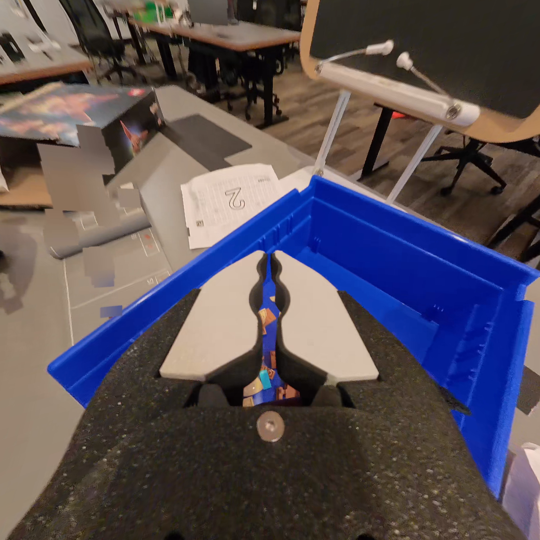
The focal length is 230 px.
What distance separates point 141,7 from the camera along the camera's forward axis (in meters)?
2.79

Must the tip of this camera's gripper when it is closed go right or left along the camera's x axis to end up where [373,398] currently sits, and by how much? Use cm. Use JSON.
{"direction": "right", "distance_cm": 2.7}

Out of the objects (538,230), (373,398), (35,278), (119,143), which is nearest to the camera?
(373,398)

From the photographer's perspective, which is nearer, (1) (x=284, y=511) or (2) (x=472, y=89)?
(1) (x=284, y=511)

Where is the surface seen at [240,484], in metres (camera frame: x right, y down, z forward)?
(-0.005, 0.039, 0.042)

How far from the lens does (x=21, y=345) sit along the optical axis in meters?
0.25

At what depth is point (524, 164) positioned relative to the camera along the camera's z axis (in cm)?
199.2

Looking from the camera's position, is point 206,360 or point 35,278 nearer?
point 206,360

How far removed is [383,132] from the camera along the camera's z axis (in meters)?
1.67

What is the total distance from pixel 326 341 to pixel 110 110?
0.60m

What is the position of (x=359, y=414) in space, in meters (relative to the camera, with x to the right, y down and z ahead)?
(0.020, 0.033, 0.052)

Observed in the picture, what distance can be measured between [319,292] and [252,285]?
0.094ft

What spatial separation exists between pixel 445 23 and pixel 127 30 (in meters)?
5.84

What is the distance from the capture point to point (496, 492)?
102mm

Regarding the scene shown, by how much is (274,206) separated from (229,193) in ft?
0.60

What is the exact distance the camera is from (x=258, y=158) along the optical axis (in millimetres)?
483

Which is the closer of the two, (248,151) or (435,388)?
(435,388)

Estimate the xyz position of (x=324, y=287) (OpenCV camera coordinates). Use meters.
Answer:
(0.023, 0.008, 0.097)

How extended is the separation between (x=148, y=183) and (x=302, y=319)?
459mm

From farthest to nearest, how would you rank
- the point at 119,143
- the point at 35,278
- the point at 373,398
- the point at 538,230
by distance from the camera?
the point at 538,230, the point at 119,143, the point at 35,278, the point at 373,398

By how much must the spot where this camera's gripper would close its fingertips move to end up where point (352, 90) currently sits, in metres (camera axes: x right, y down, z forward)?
(0.107, -0.223, 0.149)

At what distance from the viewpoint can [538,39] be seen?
0.17 m

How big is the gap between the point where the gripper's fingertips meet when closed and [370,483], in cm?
11.5

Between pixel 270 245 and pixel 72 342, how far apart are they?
24.1cm

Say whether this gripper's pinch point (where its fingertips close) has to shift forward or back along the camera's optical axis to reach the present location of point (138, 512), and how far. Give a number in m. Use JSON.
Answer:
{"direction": "back", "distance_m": 0.106}

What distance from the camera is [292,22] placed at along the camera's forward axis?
3.20 metres

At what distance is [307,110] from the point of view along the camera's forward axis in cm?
274.8
